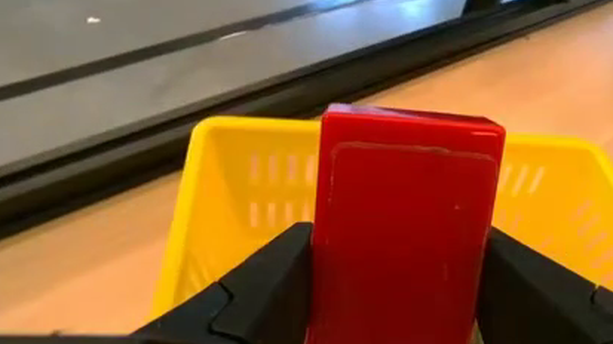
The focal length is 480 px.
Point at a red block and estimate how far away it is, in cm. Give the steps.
Position in the image: (402, 258)
Edges: (313, 246), (481, 264)
Size in the image = √((481 − 313)² + (264 − 246)²) = 169 px
Physical size ≈ 3.3 cm
Depth = focal length × physical size / size in the image = 480 × 3.3 / 169 = 9.4 cm
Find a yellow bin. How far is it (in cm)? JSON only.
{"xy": [214, 209], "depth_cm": 16.6}
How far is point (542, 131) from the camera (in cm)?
27.8
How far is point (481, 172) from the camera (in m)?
0.088
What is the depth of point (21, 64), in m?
1.505
